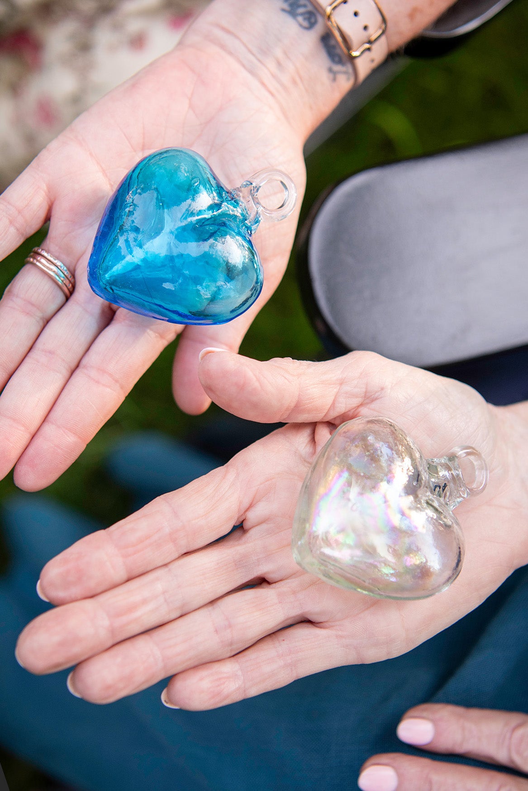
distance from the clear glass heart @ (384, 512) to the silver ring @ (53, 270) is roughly 148 mm
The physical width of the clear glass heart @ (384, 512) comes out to 58 mm.
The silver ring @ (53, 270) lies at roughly 301 mm from the camera.
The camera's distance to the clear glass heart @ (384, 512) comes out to 253 mm.
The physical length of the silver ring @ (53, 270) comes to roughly 21 mm.
